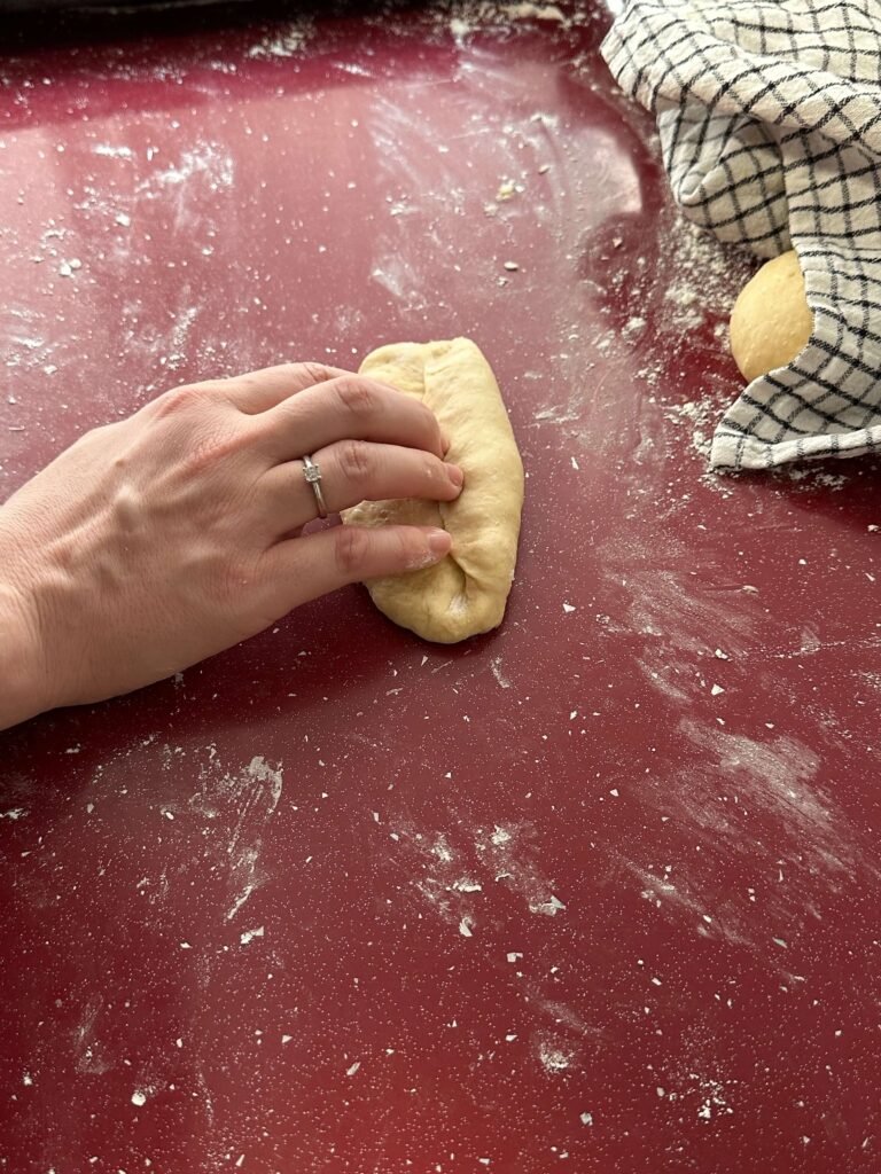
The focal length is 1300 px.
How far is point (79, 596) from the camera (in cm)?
50.4
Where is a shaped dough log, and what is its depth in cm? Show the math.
Position in the image: (477, 505)
Endpoints: (451, 343), (455, 639)
Size in pixels = √((455 - 451)² + (639 - 343)²) = 296 px
Actual size ≈ 12.5 cm
Depth = focal length · actual size / size in pixels = 1300 · 12.5 / 296 = 54.9 cm
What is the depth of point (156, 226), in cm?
69.0
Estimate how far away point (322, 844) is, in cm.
50.0
